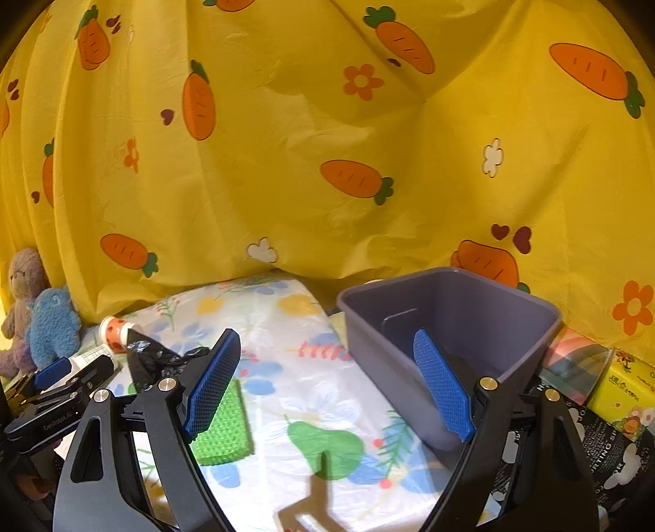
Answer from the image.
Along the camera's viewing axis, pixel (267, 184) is 478 millimetres out.
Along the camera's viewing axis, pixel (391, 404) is 237 millimetres out.
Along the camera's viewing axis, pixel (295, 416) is 240 millimetres out.
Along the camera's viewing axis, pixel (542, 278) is 321 millimetres out.
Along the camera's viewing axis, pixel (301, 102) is 454 millimetres out.
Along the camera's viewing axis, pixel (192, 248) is 463 millimetres out.
